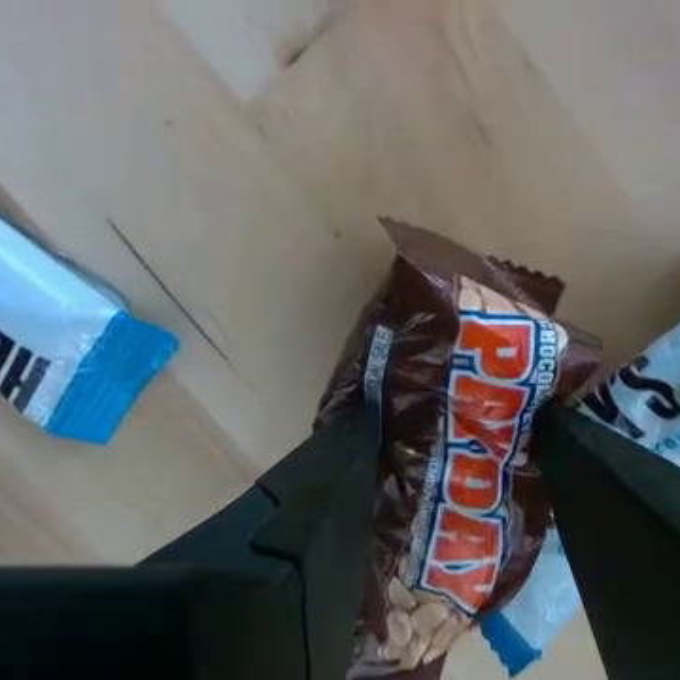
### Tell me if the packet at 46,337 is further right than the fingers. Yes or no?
no

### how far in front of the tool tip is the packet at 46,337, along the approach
approx. 0.9 cm

